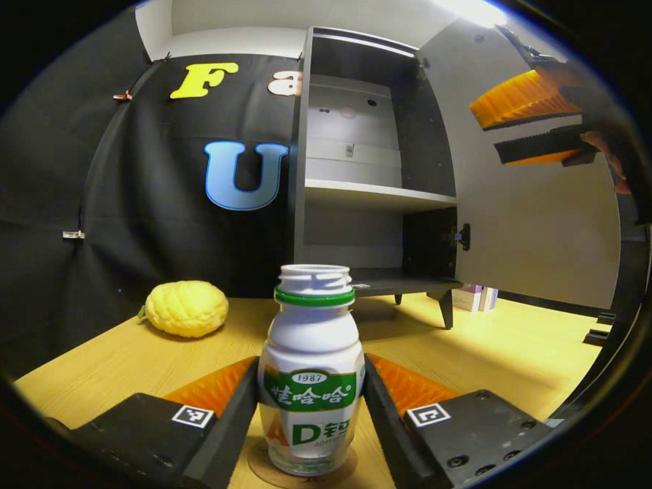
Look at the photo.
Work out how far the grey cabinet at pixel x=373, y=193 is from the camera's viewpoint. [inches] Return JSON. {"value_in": 16.9}
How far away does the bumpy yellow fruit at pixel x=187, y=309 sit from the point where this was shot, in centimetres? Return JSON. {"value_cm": 38.3}
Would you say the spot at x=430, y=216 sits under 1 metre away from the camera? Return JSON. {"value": true}
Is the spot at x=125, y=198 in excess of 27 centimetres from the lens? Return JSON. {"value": true}
